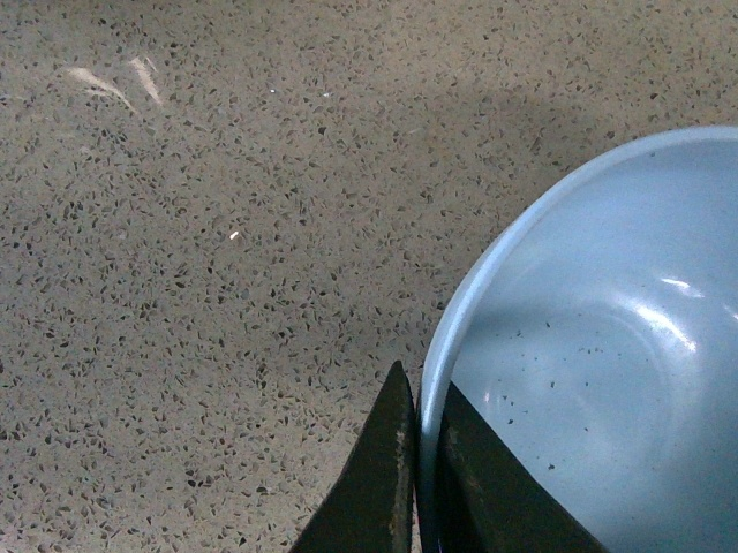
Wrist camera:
Input: Is point <112, 96> or is point <709, 300> the farther one from the camera?
Output: point <112, 96>
Input: Find the distance between point <189, 121> and the camera. (in centimeters)
Output: approx. 17.2 centimeters
Input: Could you estimate how far point <341, 454> is from the camera, in centimeters?
Output: approx. 15.3 centimeters
